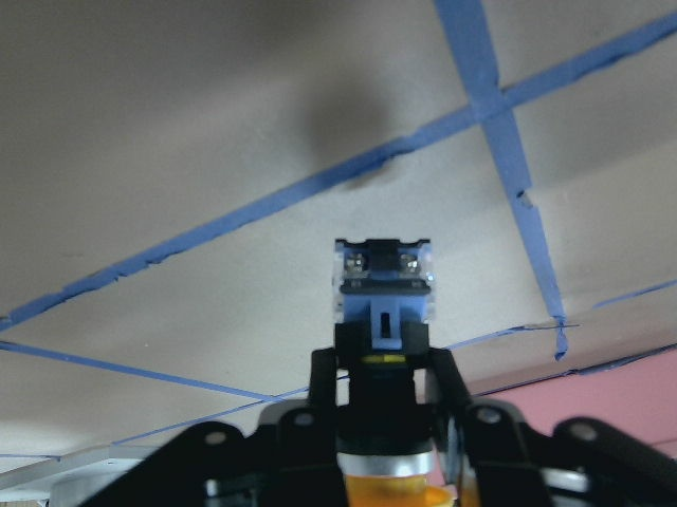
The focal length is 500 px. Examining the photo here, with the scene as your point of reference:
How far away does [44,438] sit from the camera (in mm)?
416

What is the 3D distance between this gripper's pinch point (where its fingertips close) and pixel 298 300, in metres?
0.097

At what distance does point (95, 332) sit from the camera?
0.793 feet

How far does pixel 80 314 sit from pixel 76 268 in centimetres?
4.4

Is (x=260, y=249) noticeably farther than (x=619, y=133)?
Yes

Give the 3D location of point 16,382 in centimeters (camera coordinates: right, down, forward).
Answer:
(-19.3, 7.7, 28.7)

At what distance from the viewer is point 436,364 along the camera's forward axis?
0.138 meters

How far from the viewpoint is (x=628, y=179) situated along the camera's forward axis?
0.640ft

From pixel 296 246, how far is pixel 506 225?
0.295ft

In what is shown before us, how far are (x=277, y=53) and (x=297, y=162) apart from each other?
0.134 feet

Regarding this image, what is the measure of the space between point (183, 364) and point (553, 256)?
22.4 centimetres

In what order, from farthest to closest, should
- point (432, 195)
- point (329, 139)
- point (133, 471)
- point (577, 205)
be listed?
point (577, 205), point (432, 195), point (329, 139), point (133, 471)

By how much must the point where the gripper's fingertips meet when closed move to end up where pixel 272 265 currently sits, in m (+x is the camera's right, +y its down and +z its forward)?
(-0.043, -0.033, 0.052)

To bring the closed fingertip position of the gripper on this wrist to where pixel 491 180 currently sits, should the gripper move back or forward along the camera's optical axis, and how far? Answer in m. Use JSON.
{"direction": "forward", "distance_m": 0.021}

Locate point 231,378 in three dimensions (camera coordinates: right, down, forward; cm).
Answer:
(-8.2, 9.0, 35.0)

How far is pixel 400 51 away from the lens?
0.124 metres

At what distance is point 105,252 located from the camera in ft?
0.600

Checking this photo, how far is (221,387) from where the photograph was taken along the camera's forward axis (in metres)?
0.366

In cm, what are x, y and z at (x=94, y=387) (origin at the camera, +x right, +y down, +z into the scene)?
(-16.2, 8.7, 31.7)

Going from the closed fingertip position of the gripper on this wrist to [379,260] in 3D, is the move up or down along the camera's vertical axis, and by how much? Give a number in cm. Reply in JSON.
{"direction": "up", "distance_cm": 3.6}

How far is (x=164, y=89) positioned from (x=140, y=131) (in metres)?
0.017

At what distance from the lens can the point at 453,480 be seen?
4.69 inches

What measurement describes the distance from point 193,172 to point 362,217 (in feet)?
0.216

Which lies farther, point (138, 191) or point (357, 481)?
point (138, 191)

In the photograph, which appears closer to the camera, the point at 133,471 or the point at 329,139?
the point at 133,471

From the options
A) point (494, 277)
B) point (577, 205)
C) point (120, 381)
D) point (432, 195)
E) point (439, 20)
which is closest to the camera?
point (439, 20)

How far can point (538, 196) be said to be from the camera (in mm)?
196
